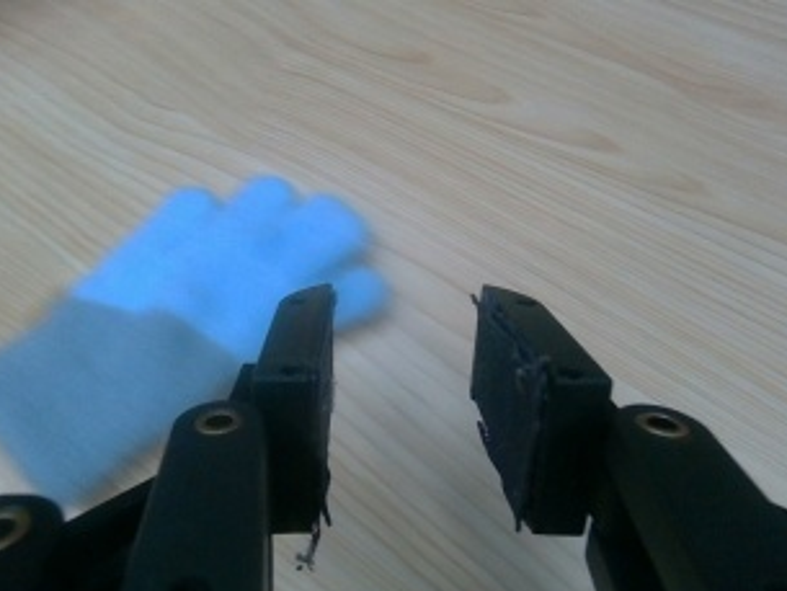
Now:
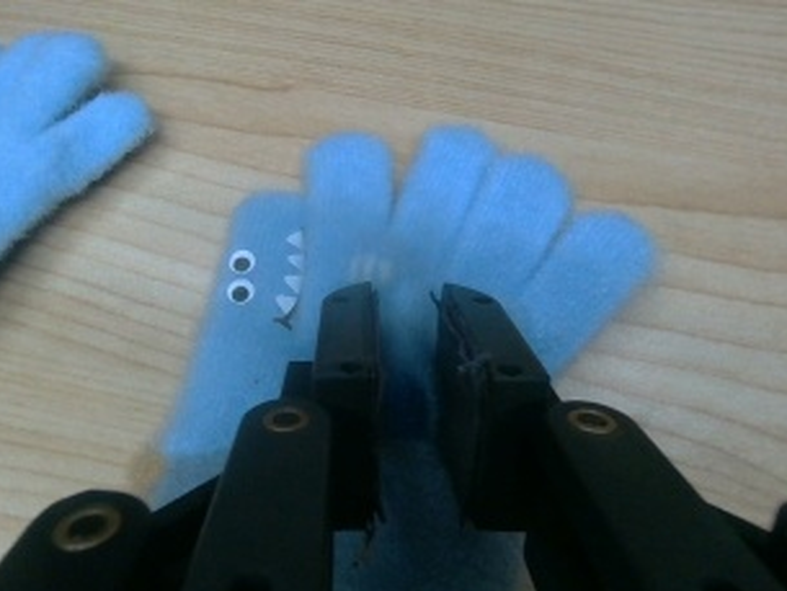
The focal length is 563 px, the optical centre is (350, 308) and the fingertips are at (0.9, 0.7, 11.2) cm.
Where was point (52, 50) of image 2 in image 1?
[334, 210]
